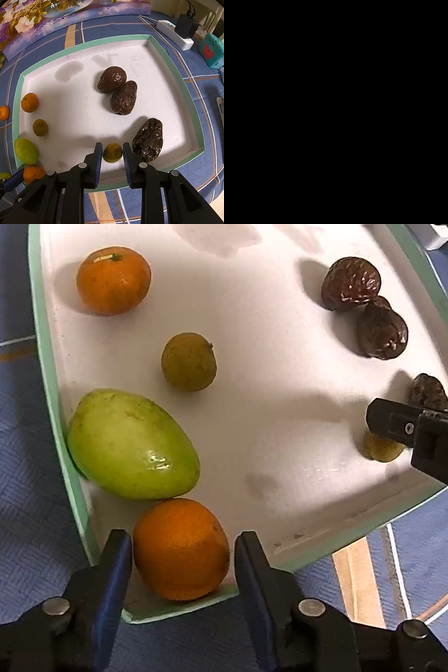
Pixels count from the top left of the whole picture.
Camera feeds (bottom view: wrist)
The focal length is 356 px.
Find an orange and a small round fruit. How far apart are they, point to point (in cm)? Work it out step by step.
Orange: at (181, 550), depth ≈ 11.1 cm
Small round fruit: at (187, 360), depth ≈ 14.6 cm
Gap across the image ≈ 6.9 cm
Depth gap = 14.6 - 11.1 = 3.5 cm
Distance = √(gap across the image² + depth gap²) = √(6.9² + 3.5²) = 7.7 cm
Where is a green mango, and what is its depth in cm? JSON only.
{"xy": [129, 443], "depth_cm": 11.9}
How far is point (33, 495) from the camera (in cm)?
14.2
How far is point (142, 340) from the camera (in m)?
0.17
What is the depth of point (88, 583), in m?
0.09
